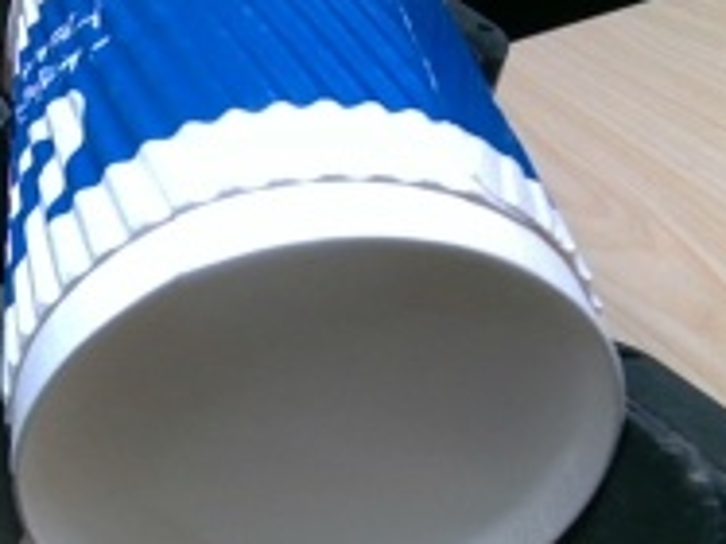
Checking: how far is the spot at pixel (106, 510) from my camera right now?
Somewhere near 2.9in.
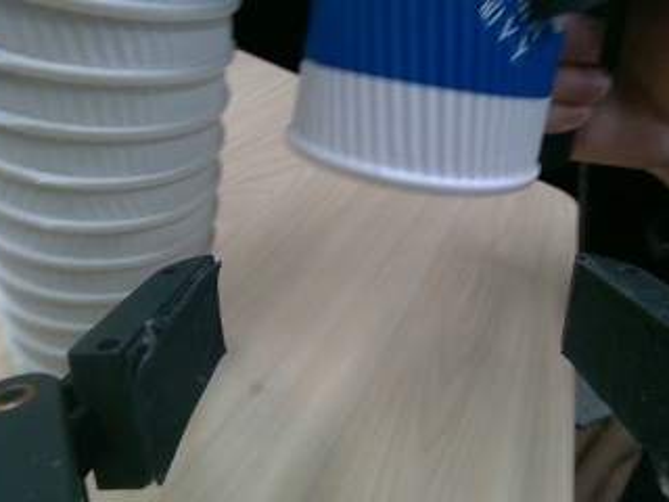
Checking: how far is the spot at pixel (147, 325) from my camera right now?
Somewhere near 2.9in.
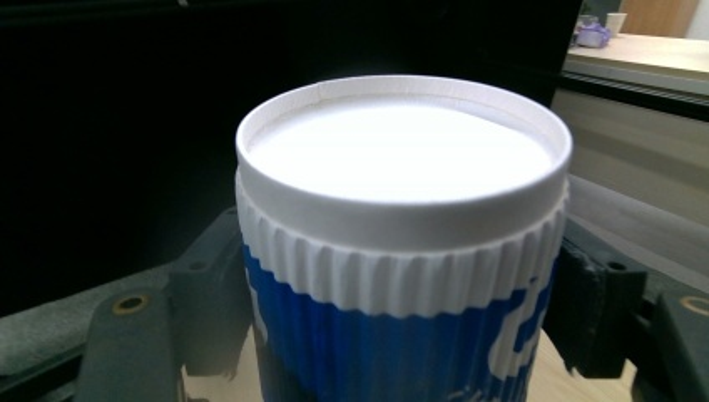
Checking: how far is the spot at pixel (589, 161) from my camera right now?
Somewhere near 58.8in.
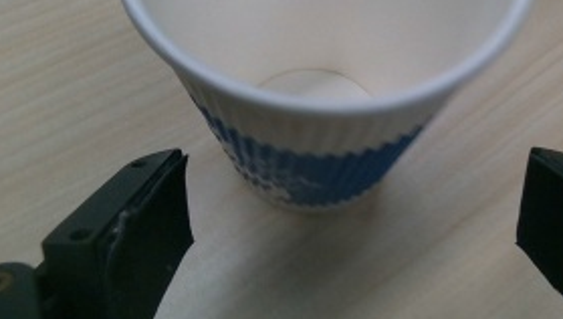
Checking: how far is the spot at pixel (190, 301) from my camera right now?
Somewhere near 5.6in.
